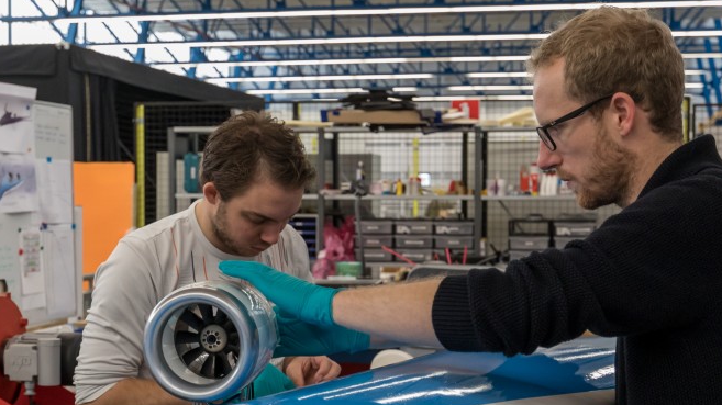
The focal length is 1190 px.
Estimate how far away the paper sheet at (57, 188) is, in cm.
711.7
